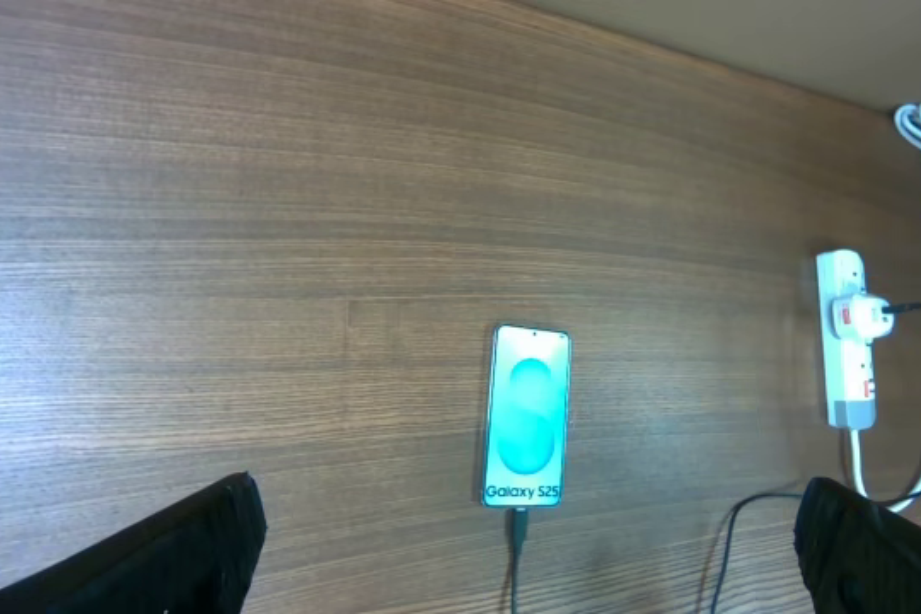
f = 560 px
Q1. which is deeper the phone or the white adapter at column 857, row 323
A1. white adapter

Q2. Longest side of the phone — how long? I need it in inches. Digits only.
A2. 5.6

Q3. gripper aperture needed for the phone? I need it in inches. Digits only.
A3. 2.7

